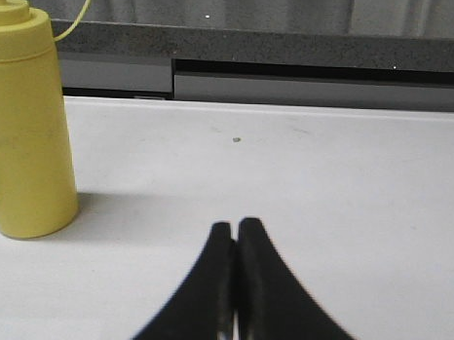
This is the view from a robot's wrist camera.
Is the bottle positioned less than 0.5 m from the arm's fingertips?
Yes.
